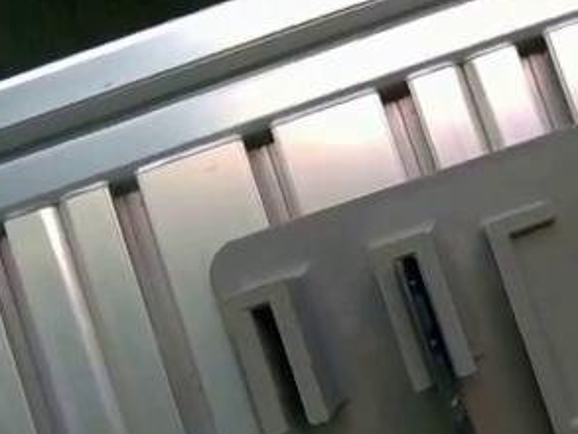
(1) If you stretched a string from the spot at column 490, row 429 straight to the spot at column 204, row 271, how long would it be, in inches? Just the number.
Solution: 3.5
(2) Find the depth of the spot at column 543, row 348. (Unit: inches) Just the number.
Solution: 7.3
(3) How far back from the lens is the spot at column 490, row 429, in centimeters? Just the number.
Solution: 19.7
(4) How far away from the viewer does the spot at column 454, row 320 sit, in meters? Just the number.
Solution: 0.178
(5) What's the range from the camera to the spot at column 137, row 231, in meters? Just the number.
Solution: 0.229
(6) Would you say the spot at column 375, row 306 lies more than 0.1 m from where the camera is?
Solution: Yep
